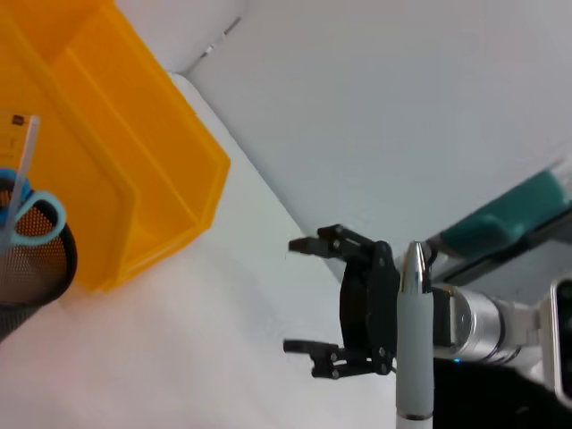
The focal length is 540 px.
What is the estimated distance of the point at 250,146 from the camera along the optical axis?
79.8 centimetres

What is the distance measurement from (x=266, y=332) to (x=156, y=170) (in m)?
0.22

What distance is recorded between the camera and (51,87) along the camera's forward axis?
35.7 cm

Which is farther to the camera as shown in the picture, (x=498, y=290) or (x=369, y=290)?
(x=498, y=290)

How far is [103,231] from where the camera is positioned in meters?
0.38

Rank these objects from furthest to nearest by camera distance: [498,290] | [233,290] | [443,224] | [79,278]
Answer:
[498,290], [443,224], [233,290], [79,278]

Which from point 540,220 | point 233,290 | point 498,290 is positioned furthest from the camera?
point 498,290

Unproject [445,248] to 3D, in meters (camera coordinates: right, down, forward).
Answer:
(0.426, 0.083, 1.405)

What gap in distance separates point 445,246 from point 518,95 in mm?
761

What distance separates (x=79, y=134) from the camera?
362 millimetres

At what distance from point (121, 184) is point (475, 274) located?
1849 millimetres

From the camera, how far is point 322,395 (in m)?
0.61

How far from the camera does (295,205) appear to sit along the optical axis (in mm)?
803

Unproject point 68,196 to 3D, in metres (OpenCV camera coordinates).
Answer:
(-0.148, -0.014, 0.384)

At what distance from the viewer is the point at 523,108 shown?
67.0cm

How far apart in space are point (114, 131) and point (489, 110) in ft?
1.49

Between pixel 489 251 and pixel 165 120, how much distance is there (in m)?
1.15

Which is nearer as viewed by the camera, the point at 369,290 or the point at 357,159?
the point at 369,290

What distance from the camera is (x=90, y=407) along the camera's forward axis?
385mm

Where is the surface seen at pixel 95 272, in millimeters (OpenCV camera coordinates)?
(-133, 40, 394)

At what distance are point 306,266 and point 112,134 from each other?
1.107 ft

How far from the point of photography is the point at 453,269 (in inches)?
80.74

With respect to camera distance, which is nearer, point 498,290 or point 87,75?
point 87,75
